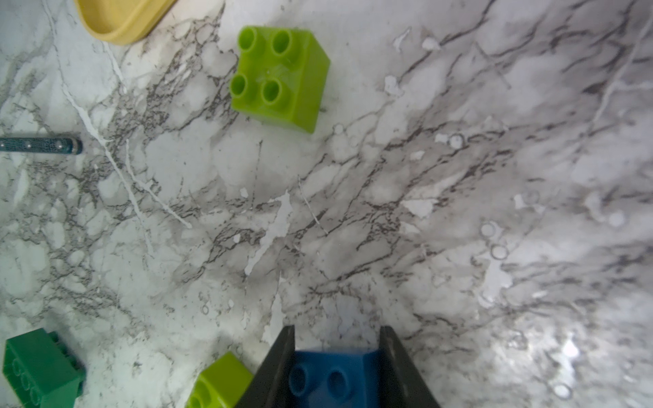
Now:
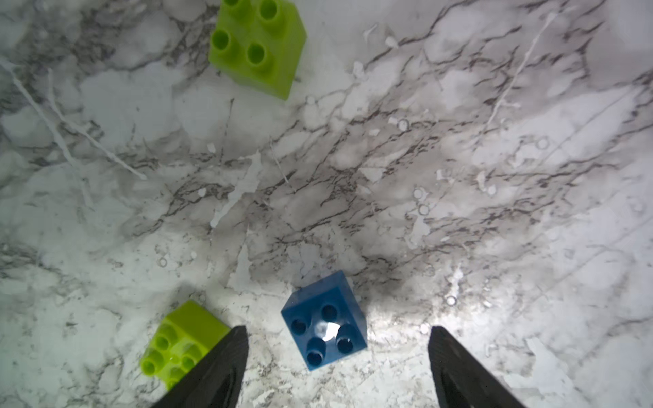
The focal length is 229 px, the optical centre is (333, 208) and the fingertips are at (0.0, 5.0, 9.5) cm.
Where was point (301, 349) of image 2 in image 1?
out of view
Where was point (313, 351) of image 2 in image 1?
out of view
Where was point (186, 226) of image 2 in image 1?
[224, 273]
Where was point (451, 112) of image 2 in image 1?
[527, 114]
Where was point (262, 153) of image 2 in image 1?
[290, 194]
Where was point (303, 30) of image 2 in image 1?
[325, 57]
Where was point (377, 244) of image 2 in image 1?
[433, 299]
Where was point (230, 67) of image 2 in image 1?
[251, 110]
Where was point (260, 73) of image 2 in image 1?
[278, 110]
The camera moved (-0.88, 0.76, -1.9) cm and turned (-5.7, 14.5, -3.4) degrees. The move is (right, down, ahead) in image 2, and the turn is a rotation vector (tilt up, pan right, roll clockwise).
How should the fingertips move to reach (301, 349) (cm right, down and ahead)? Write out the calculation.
In image 1: out of view, so can't triangulate
Depth by eye ≈ 10.5 cm
Right of the camera ≈ -1.5 cm
Down from the camera ≈ 6.1 cm
Offset = (right, down, depth) - fingertips = (-1.5, 6.1, 10.5) - (0.0, 5.0, 9.5) = (-1.5, 1.1, 1.0) cm
If I closed now, would that point be between the fingertips? maybe
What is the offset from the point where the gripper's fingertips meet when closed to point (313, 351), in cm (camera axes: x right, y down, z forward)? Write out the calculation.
In image 1: out of view, so can't triangulate
Depth by eye ≈ 10.2 cm
Right of the camera ≈ -0.9 cm
Down from the camera ≈ 6.0 cm
Offset = (right, down, depth) - fingertips = (-0.9, 6.0, 10.2) - (0.0, 5.0, 9.5) = (-0.9, 1.0, 0.7) cm
If I closed now, would that point be between the fingertips? maybe
